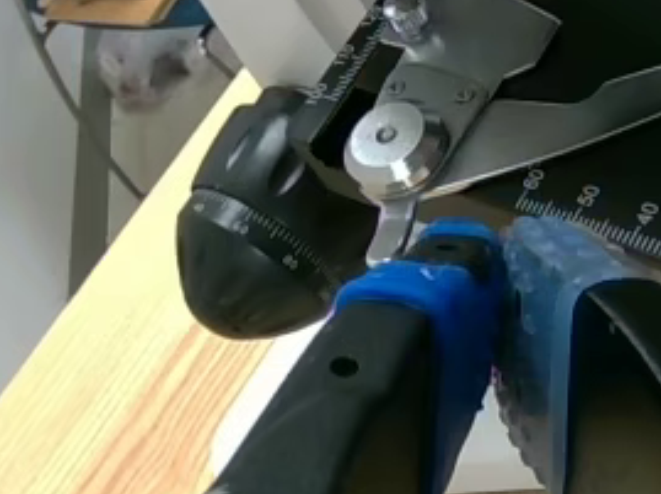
Query: How far into the scene is the spot at pixel [200, 460], counting from the camera? (in centimetres) No need to be exact.
Result: 39 centimeters.
Query: How far from the clip at [603, 106] is the spot at pixel [531, 426]? (in centimetres) No need to be exact.
Result: 6 centimeters.
Query: Estimate the camera's range to the spot at pixel [620, 394]. (in centimetres) No need to be exact.
Result: 10 centimeters.
